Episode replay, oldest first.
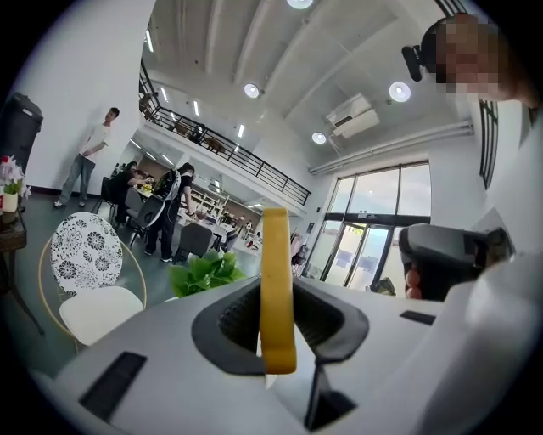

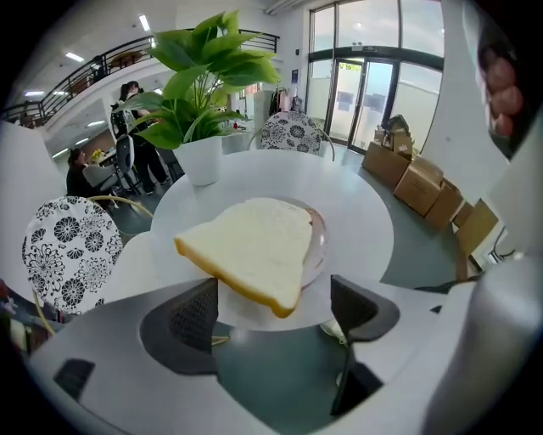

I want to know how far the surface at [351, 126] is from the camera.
8.4 ft.

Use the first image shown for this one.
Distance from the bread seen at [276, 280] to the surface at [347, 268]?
13.5 ft.

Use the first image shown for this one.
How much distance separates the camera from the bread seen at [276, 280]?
0.3 ft.

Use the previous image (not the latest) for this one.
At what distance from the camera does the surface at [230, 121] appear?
13.9 ft.

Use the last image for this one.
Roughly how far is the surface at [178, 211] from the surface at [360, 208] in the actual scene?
1.1 ft.

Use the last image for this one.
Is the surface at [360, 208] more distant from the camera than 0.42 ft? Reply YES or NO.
YES.

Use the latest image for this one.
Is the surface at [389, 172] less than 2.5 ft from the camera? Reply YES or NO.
NO.

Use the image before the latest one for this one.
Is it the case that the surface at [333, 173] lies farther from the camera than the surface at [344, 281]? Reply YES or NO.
YES.

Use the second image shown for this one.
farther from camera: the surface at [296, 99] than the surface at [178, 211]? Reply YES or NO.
YES.

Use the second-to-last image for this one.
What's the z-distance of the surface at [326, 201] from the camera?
15.4 ft.

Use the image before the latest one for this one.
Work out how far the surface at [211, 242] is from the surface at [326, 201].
14.1 ft.

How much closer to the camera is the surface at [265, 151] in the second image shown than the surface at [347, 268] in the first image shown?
9.4 ft.

